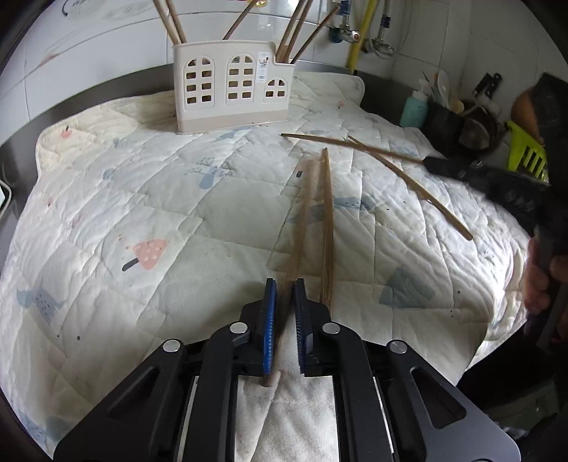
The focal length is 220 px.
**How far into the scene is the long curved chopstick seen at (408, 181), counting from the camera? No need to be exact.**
The long curved chopstick seen at (408, 181) lies at roughly 245 mm from the camera.

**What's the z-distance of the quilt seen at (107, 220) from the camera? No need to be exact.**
The camera is separated from the quilt seen at (107, 220) by 148 mm.

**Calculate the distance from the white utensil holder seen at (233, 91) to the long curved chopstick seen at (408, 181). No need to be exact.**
The distance separating the white utensil holder seen at (233, 91) and the long curved chopstick seen at (408, 181) is roughly 276 mm.

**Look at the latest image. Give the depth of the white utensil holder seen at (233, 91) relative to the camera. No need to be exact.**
The z-distance from the camera to the white utensil holder seen at (233, 91) is 269 mm.

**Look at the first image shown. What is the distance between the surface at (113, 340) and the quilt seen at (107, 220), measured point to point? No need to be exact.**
Taking depth into account, the surface at (113, 340) and the quilt seen at (107, 220) are 113 mm apart.

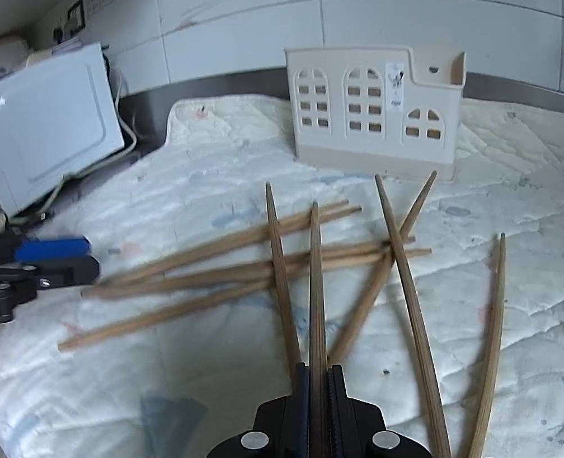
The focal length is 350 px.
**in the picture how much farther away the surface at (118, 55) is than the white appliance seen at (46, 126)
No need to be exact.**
The surface at (118, 55) is more remote from the camera than the white appliance seen at (46, 126) by 149 mm.

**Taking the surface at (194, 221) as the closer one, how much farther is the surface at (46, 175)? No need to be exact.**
The distance from the camera to the surface at (46, 175) exceeds that to the surface at (194, 221) by 206 mm.

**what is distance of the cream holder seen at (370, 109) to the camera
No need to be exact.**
The cream holder seen at (370, 109) has a depth from the camera of 335 mm.

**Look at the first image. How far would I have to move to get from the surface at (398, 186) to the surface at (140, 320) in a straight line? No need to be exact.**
Measured in 3D, the distance from the surface at (398, 186) to the surface at (140, 320) is 279 mm.

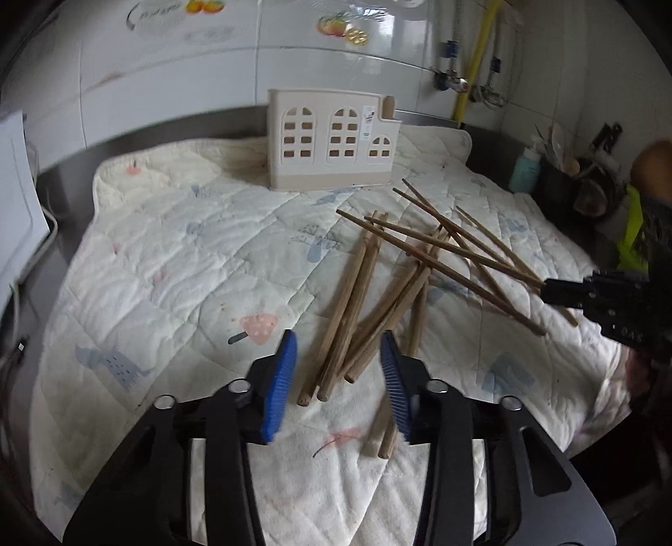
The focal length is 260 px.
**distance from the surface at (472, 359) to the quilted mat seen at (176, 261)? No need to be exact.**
distance from the surface at (472, 359) to the quilted mat seen at (176, 261) is roughly 269 mm

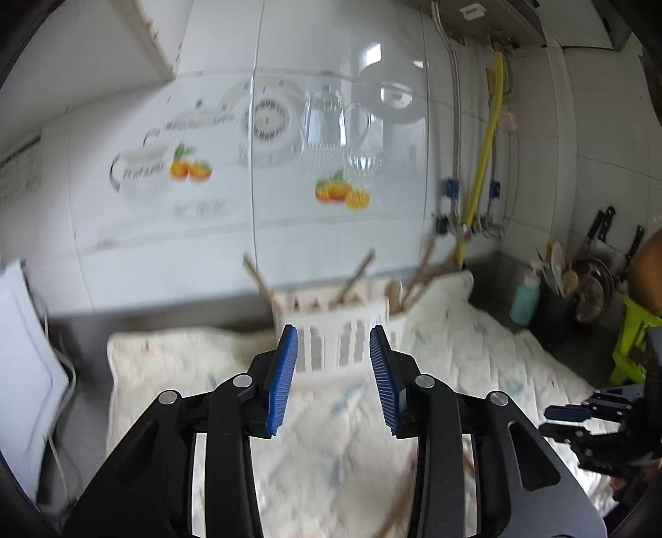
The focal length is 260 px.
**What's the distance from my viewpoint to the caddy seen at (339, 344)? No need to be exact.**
The caddy seen at (339, 344) has a depth from the camera of 330 mm.

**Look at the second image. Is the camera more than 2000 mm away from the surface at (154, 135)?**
Nope.

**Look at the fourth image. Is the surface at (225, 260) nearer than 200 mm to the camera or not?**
Nope.

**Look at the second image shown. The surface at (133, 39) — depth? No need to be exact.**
The camera is separated from the surface at (133, 39) by 611 mm.

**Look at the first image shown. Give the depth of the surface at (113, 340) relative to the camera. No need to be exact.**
From where the picture was taken, the surface at (113, 340) is about 86 mm away.

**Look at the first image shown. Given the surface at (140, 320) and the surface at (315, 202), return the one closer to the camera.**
Weighing the surface at (140, 320) against the surface at (315, 202) for camera distance, the nearer is the surface at (140, 320).

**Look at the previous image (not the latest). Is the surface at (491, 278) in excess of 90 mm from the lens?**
Yep.

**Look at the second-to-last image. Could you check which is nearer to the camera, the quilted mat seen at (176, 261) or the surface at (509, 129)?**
Checking the quilted mat seen at (176, 261) against the surface at (509, 129), the one with less depth is the quilted mat seen at (176, 261).

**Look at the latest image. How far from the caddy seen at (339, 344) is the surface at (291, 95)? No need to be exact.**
The actual distance between the surface at (291, 95) and the caddy seen at (339, 344) is close to 373 mm.

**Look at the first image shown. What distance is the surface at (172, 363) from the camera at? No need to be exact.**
The distance from the camera to the surface at (172, 363) comes out to 55 mm.

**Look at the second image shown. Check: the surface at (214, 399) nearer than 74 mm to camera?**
Nope.

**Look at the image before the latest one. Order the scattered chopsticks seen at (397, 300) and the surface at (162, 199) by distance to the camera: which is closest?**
Between the scattered chopsticks seen at (397, 300) and the surface at (162, 199), the lens is nearest to the scattered chopsticks seen at (397, 300).

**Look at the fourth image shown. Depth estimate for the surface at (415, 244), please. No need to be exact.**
The estimated depth of the surface at (415, 244) from the camera is 508 mm.

